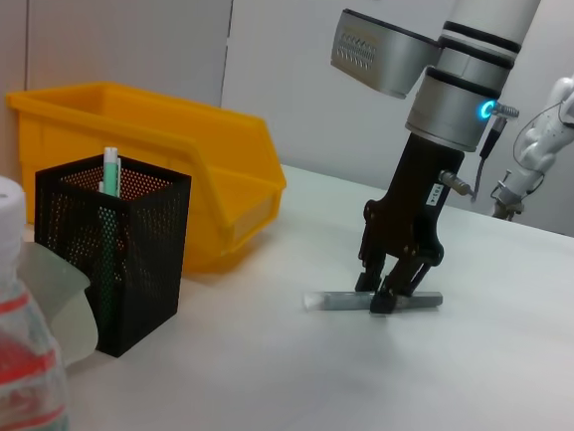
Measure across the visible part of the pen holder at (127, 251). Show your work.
Real size ≈ 9.0 cm
Opposite edges: (48, 249), (182, 264)
Size in pixels = √((182 − 48)² + (264 − 249)²) = 135 px
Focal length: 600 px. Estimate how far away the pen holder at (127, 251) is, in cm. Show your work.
Depth = focal length × real size ÷ size in pixels = 600 × 9.0 ÷ 135 = 40.0 cm
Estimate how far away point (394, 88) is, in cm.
41.4
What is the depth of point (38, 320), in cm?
18.2
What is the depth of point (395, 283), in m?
0.481
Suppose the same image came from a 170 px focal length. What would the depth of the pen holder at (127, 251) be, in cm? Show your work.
Depth = focal length × real size ÷ size in pixels = 170 × 9.0 ÷ 135 = 11.3 cm
